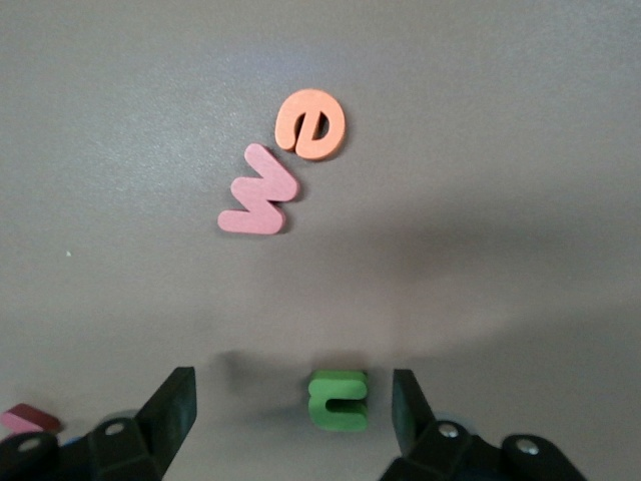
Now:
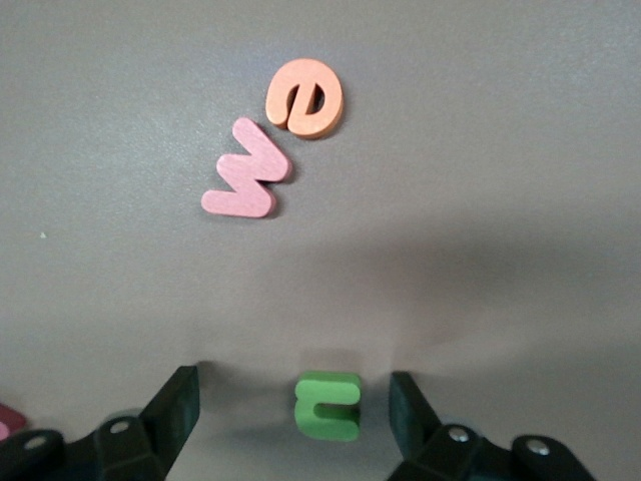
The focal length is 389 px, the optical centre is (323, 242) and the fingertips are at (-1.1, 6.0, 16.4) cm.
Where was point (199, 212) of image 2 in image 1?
[215, 229]
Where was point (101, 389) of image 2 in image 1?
[128, 392]
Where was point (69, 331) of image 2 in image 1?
[96, 340]
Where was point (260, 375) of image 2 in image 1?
[276, 374]
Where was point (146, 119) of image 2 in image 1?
[162, 144]
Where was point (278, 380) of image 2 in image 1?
[292, 378]
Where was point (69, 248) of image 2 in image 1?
[93, 264]
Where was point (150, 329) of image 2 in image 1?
[172, 337]
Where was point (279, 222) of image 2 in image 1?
[290, 237]
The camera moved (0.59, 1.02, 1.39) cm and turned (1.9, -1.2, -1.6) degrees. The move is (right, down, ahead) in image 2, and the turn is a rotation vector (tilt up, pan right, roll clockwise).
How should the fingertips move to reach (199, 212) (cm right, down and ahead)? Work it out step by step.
Same point in image 1: (215, 229)
Lens distortion: small
Without the rotation = (215, 229) rotated by (-1.9, 1.2, 1.6) degrees = (224, 239)
Shift in y = 239 − 212 = 27 px
Pixels from centre = 239 − 242 = -3 px
Depth = (focal length × move down − pixels from centre × move ahead) / shift = (389 × 1.02 − (-3) × 1.39) / 27 = (396.78 − (-4.17)) / 27 = 400.95 / 27 = 14.8 cm
Right of the camera = (x − centre x) × depth / focal length = (199 − 323) × 14.8 / 389 = -4.7 cm
Down from the camera = (y − centre y) × depth / focal length = (212 − 242) × 14.8 / 389 = -1.1 cm
From the fingertips = (right, down, depth) − fingertips = (-4.7, -1.1, 14.8) − (-1.1, 6.0, 16.4) = (-3.6, -7.1, -1.6) cm
Between the fingers? no
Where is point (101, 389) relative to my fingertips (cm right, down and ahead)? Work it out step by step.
Same point in image 1: (128, 392)
Lens distortion: small
Without the rotation = (128, 392) rotated by (-1.9, 1.2, 1.6) degrees = (131, 400)
Shift in x = 131 − 101 = 30 px
Pixels from centre = 131 − 323 = -192 px
Depth = (focal length × move right − pixels from centre × move ahead) / shift = (389 × 0.59 − (-192) × 1.39) / 30 = (229.51 − (-266.88)) / 30 = 496.39 / 30 = 16.5 cm
Right of the camera ≈ -9.5 cm
Down from the camera ≈ 6.4 cm
From the fingertips = (right, down, depth) − fingertips = (-9.5, 6.4, 16.5) − (-1.1, 6.0, 16.4) = (-8.4, 0.4, 0.1) cm
Between the fingers? no
